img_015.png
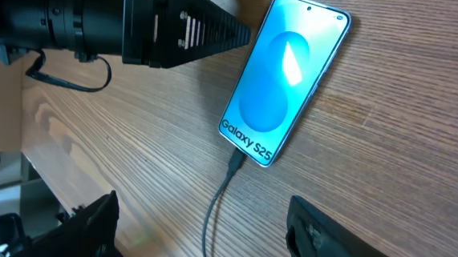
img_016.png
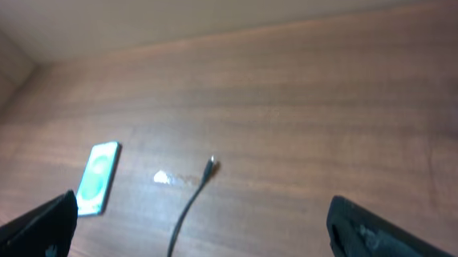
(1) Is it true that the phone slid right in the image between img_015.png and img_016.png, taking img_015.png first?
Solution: no
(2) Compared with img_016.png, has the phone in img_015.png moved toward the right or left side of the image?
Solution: right
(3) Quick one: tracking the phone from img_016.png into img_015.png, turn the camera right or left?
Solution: right
